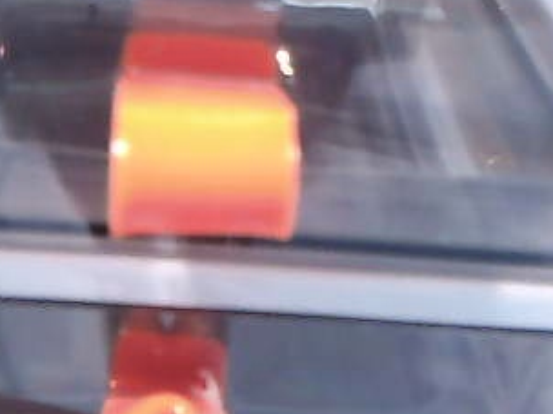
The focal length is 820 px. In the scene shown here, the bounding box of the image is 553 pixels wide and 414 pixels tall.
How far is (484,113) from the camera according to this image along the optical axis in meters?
0.086

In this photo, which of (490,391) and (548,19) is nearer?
(548,19)

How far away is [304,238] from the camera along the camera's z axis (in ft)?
0.305

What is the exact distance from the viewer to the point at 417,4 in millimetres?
77

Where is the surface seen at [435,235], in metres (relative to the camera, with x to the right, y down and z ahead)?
(0.018, 0.003, 0.095)

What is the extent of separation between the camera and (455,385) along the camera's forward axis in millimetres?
115

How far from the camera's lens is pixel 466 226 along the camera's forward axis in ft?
0.312

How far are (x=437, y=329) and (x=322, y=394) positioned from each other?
20 mm

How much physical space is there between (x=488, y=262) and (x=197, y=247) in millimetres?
34

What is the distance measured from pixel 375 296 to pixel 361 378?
0.019 m

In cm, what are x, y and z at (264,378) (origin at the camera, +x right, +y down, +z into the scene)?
(-0.2, 2.3, 11.2)

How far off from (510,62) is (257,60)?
0.026 meters

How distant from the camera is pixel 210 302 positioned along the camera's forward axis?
0.096 m

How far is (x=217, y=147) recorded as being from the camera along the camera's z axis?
0.236ft

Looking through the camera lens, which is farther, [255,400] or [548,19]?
[255,400]

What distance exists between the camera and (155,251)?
0.091 m

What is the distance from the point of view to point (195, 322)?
0.339ft

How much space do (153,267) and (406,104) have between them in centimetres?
3.3

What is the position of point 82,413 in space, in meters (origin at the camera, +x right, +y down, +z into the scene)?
(-0.026, 0.027, 0.111)

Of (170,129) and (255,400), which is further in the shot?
(255,400)
